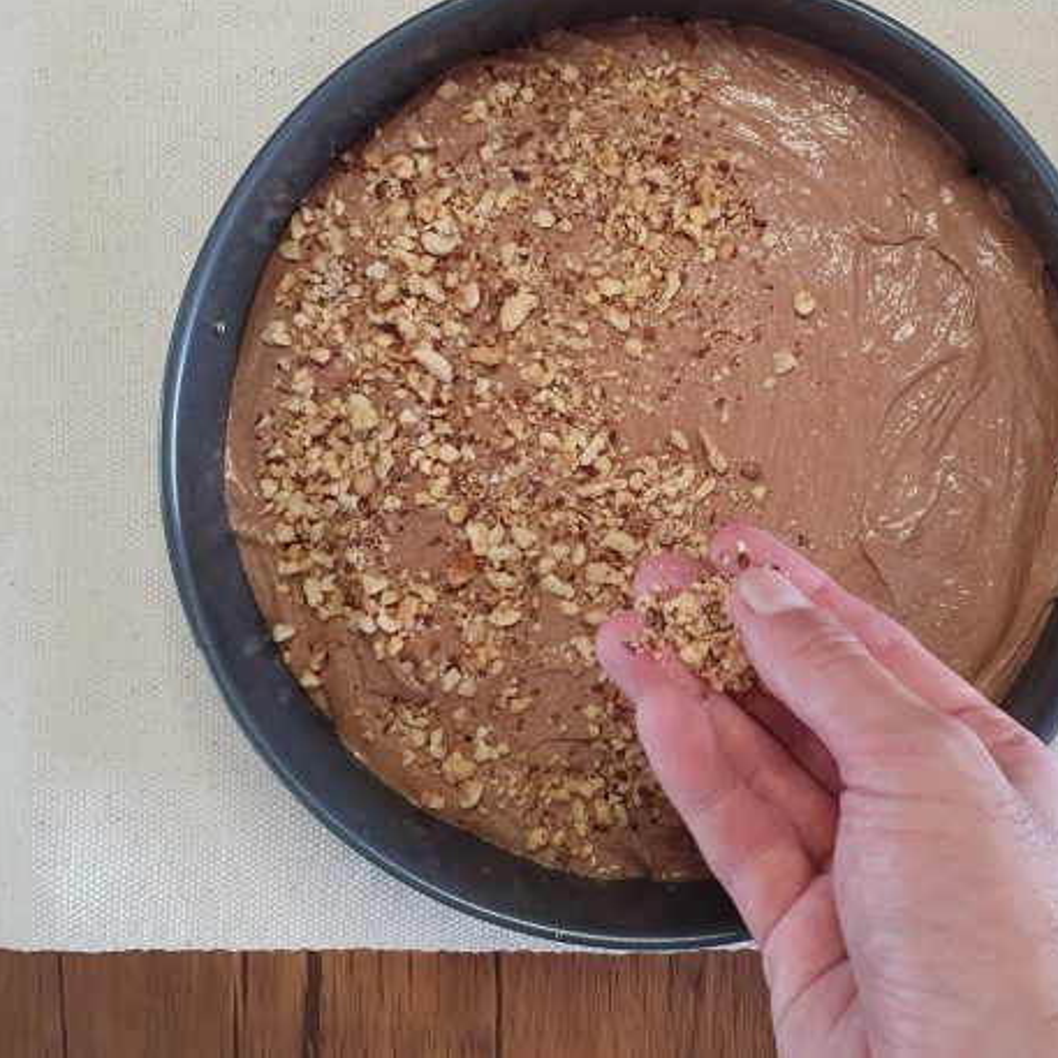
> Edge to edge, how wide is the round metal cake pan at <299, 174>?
24.5 cm.
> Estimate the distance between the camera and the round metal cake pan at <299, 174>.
49.7 cm.
